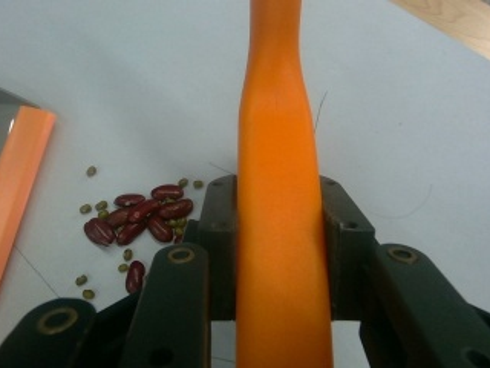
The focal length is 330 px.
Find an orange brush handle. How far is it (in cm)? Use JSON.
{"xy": [284, 296], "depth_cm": 7.6}
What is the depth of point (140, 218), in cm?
16.2
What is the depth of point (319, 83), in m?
0.216
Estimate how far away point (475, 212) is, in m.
0.186
